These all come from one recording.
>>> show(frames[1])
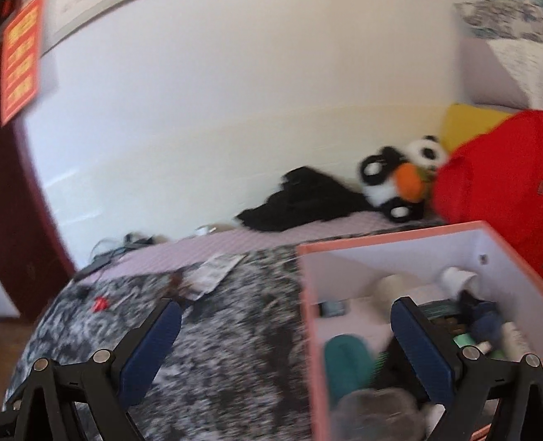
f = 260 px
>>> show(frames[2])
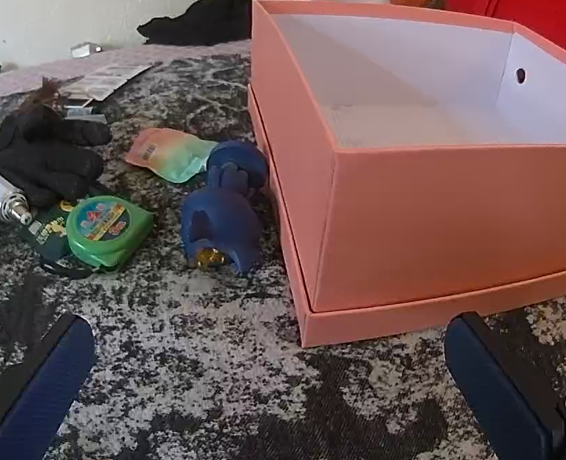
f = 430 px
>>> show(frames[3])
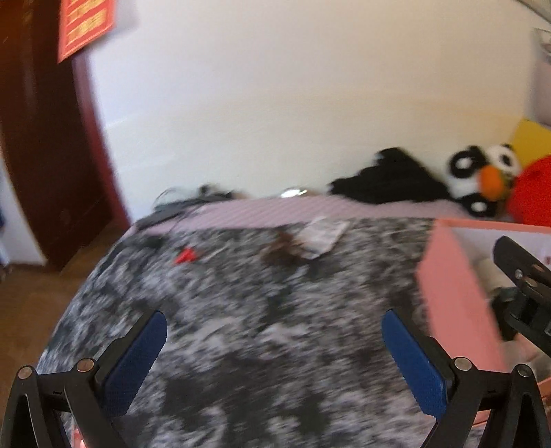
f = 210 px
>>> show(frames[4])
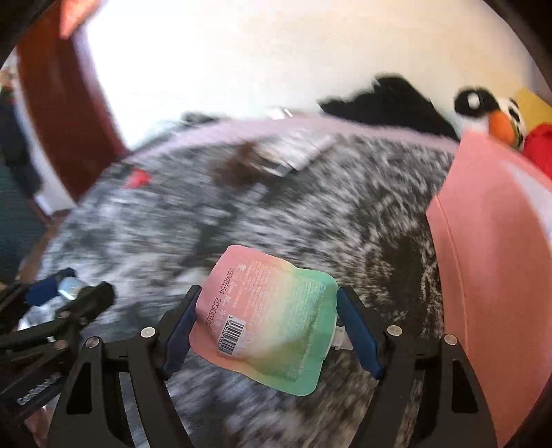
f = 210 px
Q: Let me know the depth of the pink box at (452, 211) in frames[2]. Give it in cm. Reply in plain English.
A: It's 19.1 cm away.
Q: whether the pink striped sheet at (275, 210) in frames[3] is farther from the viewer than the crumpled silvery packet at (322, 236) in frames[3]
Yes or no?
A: yes
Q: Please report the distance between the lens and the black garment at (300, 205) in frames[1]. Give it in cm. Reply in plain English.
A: Its depth is about 70.9 cm.
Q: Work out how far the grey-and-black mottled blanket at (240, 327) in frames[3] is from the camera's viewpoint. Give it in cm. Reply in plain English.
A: Close to 36.9 cm.
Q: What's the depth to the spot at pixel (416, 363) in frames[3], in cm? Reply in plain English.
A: Approximately 7.2 cm.
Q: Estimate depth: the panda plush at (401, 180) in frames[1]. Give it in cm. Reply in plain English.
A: Depth: 57.4 cm.
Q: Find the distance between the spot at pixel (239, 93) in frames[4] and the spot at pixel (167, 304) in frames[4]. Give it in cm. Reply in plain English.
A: Around 58.2 cm.
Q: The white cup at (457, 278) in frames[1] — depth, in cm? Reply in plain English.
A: Close to 34.5 cm.
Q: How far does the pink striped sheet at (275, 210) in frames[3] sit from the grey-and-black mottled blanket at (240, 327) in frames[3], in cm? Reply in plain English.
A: Just about 35.4 cm.
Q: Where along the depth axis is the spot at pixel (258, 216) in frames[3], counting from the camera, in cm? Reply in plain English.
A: The spot at pixel (258, 216) in frames[3] sits about 62.5 cm away.
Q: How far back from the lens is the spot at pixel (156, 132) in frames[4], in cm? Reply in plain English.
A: The camera is 63.4 cm from the spot at pixel (156, 132) in frames[4].
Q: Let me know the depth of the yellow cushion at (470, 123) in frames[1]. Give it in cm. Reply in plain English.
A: Somewhere near 58.8 cm.
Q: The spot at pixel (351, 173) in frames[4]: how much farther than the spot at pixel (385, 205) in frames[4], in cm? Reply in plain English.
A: Looks like 4.5 cm.
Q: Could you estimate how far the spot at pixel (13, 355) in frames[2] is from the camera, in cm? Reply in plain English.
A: Close to 21.4 cm.
